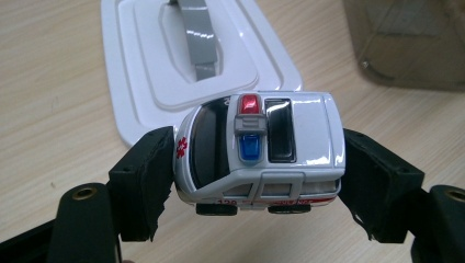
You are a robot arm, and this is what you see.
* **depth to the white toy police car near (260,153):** 3 inches.
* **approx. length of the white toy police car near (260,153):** 2 inches.
